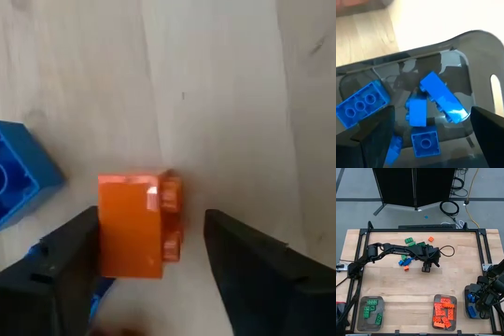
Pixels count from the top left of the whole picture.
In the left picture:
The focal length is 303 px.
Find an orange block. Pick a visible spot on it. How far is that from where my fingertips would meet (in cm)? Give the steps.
Where the fingertips would meet: at (158, 223), depth ~ 11.0 cm
Orange block: at (132, 227), depth ~ 9.0 cm
Forward = object depth - fingertip depth = 9.0 - 11.0 = -2.0 cm
Right of the fingertips ~ -0.9 cm
Down from the fingertips ~ -0.2 cm
Straight-line distance = sqrt(forward**2 + right**2 + down**2) = sqrt((-2.0)**2 + (-0.9)**2 + (-0.2)**2) = 2.2 cm
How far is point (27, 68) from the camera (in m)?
0.13
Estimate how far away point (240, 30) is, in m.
0.11
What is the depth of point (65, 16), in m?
0.12
